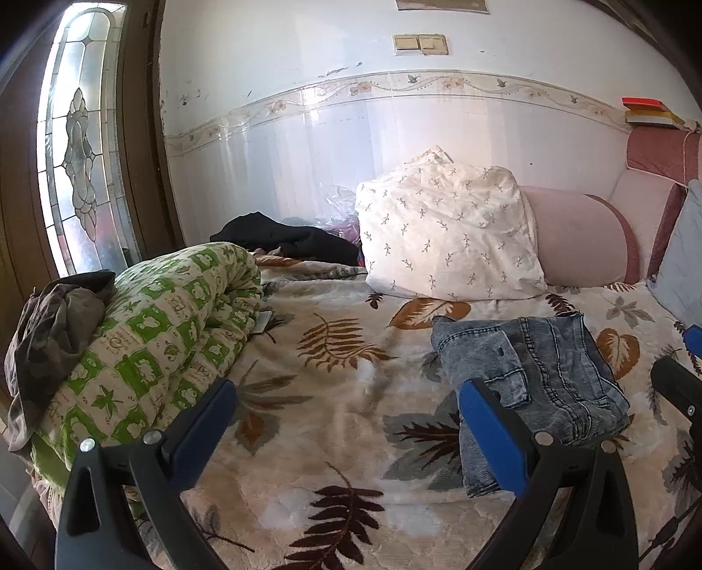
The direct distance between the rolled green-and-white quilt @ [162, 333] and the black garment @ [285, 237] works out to 448 mm.
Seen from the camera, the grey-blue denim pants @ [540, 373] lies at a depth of 216 mm.
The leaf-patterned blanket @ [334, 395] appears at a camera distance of 306 mm.
